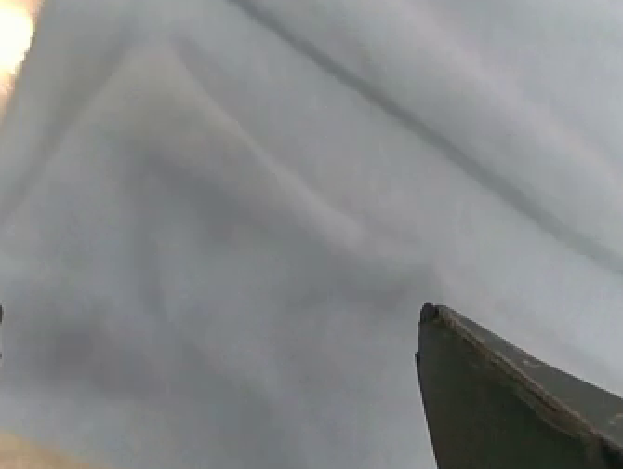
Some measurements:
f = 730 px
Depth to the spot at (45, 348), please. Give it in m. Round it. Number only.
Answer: 0.22
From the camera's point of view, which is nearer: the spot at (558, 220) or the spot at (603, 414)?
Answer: spot at (603, 414)
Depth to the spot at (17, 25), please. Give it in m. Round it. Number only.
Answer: 0.20
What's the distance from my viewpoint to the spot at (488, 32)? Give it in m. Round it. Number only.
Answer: 0.25
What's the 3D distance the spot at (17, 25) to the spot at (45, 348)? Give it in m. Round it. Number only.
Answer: 0.10
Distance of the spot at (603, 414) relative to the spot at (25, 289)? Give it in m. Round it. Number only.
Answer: 0.17
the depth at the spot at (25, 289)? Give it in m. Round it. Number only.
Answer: 0.21
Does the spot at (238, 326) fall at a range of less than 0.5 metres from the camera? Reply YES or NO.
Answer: YES
